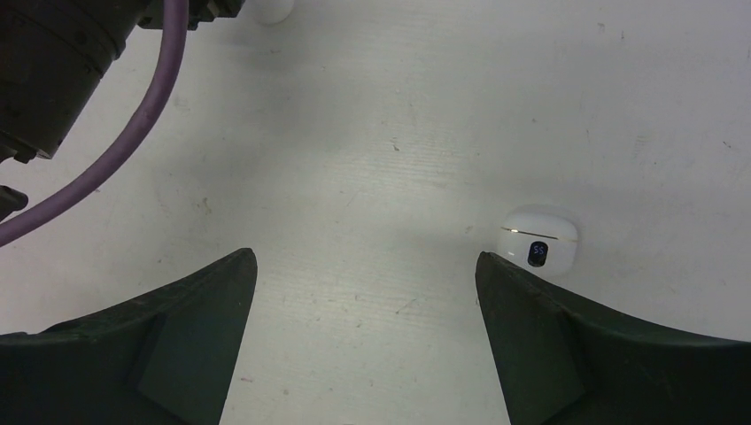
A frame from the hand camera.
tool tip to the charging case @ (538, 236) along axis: 81mm
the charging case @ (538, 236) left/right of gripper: right
